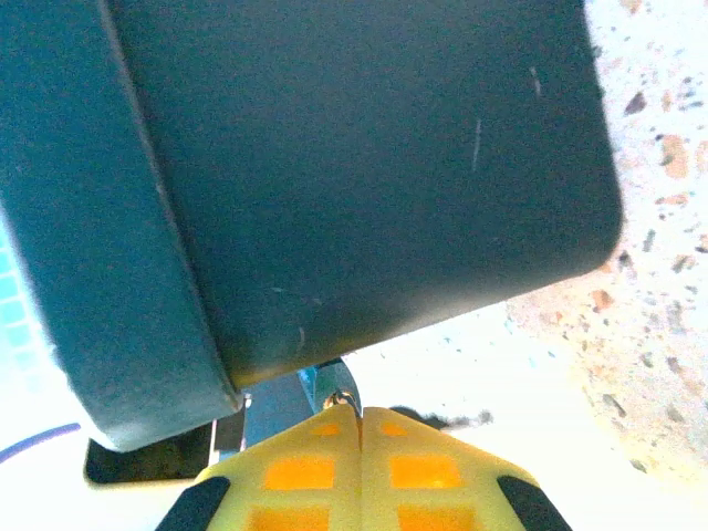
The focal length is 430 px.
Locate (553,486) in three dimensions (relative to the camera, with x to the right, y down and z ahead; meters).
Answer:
(0.046, 0.050, 0.100)

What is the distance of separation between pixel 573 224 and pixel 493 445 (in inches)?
3.32

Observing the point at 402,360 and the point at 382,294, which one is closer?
the point at 382,294

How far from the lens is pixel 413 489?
0.200 feet

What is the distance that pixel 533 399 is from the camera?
0.098 meters

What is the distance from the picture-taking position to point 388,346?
0.202 metres

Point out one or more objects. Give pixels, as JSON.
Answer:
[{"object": "padlock", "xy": [298, 401]}]

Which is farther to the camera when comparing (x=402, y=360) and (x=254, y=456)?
(x=402, y=360)

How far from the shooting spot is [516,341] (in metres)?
0.099

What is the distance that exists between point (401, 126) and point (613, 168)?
33mm

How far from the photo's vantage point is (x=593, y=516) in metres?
0.089

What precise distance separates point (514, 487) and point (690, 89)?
0.055 meters

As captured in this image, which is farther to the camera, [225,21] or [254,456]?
[254,456]

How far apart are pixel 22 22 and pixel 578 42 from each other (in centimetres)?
6.6

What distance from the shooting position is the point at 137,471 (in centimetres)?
14.7

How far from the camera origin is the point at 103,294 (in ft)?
0.159

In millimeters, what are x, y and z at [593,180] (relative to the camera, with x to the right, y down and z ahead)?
(35, -13, 63)

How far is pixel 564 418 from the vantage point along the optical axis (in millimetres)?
89
